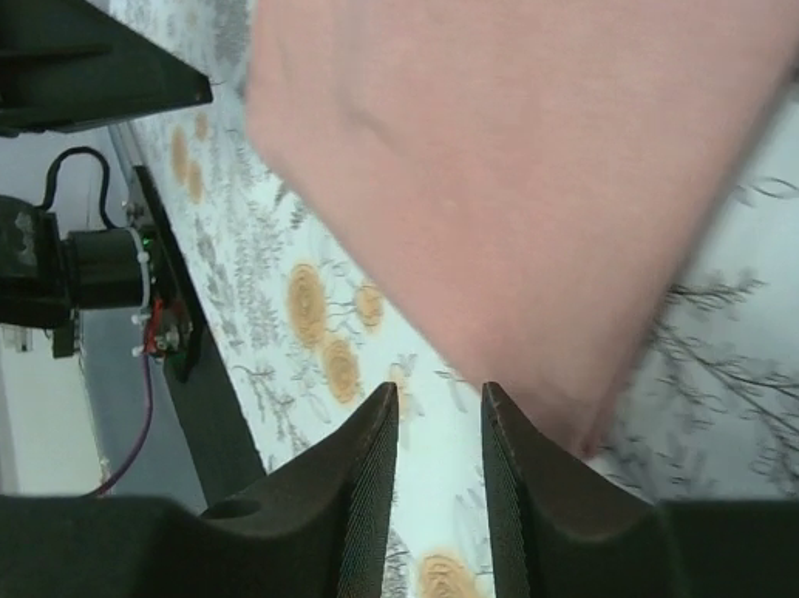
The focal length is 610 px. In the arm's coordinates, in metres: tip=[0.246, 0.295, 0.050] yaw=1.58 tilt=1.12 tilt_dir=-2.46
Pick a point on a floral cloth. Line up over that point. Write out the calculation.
Floral cloth: pixel (785, 382)
Going straight down, the gripper lands at: (520, 380)
Gap right in the picture ≈ 0.066 m
Gap up in the picture ≈ 0.008 m
Picture right, in the arm's axes = (cos(yaw), sin(yaw)) = (cos(1.58), sin(1.58)) = (-0.009, 1.000)
Picture up, in the arm's axes = (-sin(yaw), cos(yaw)) = (-1.000, -0.009)
Move = gap right × picture right + gap up × picture up = 0.066 × (-0.009, 1.000) + 0.008 × (-1.000, -0.009) = (-0.009, 0.066) m
Target = tip + move = (0.246, 0.295) + (-0.009, 0.066) = (0.237, 0.361) m
Distance to move = √((-0.009)² + 0.066²) = 0.067 m
Lined up to begin with (within 0.02 m)? 0.067 ≥ 0.02, so no
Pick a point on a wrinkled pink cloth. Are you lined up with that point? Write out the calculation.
Wrinkled pink cloth: pixel (513, 122)
Going straight down, the gripper lands at: (520, 380)
Gap right in the picture ≈ -0.001 m
Gap up in the picture ≈ 0.069 m
Picture right, in the arm's axes = (cos(yaw), sin(yaw)) = (cos(1.58), sin(1.58)) = (-0.009, 1.000)
Picture up, in the arm's axes = (-sin(yaw), cos(yaw)) = (-1.000, -0.009)
Move = gap right × picture right + gap up × picture up = -0.001 × (-0.009, 1.000) + 0.069 × (-1.000, -0.009) = (-0.069, -0.002) m
Target = tip + move = (0.246, 0.295) + (-0.069, -0.002) = (0.177, 0.293) m
Distance to move = √((-0.069)² + (-0.002)²) = 0.069 m
Lined up (within 0.02 m)? 0.069 ≥ 0.02, so no
